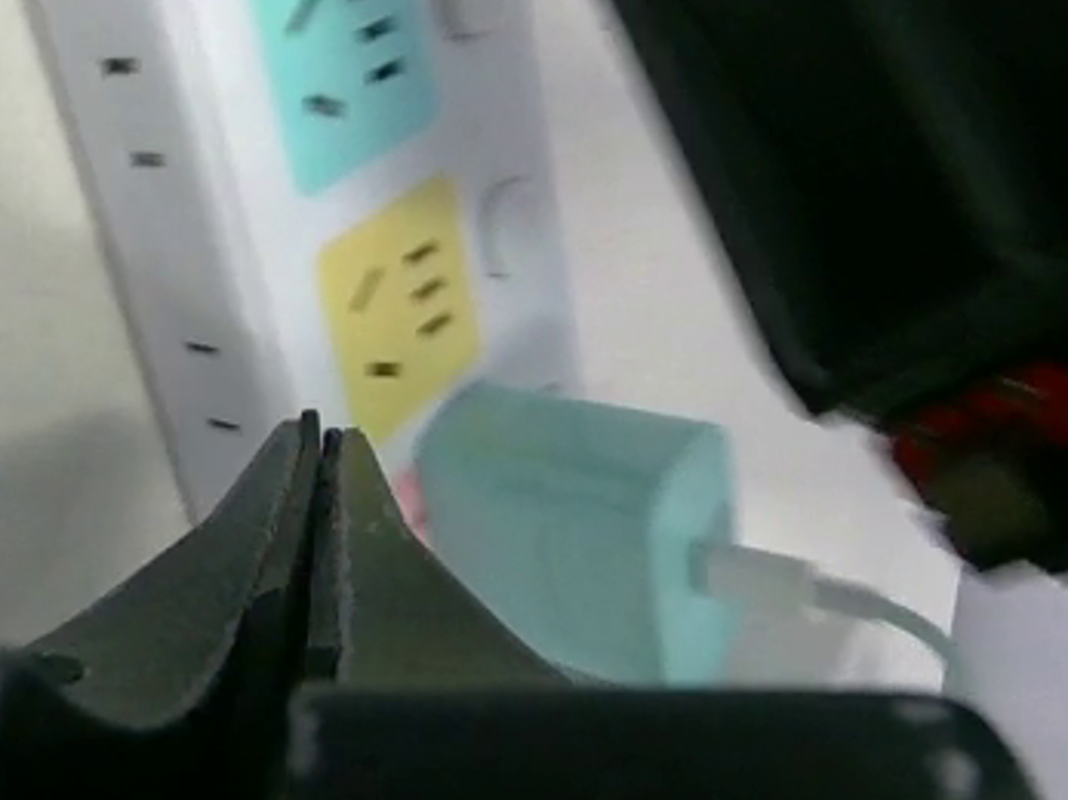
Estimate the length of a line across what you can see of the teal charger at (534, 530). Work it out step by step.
Physical size ~ 4.4 cm
Opposite edges: (428, 512), (701, 560)
Apparent size = sqrt((701 - 428)**2 + (560 - 512)**2) = 277 px
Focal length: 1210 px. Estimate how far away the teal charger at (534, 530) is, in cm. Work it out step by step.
Distance from the camera = focal length * physical size / apparent size = 1210 * 4.4 / 277 = 19.2 cm
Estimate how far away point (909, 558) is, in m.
0.558
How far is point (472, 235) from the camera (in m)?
0.194
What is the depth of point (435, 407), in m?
0.196
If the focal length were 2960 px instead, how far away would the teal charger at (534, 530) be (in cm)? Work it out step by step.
Distance from the camera = focal length * physical size / apparent size = 2960 * 4.4 / 277 = 47.0 cm
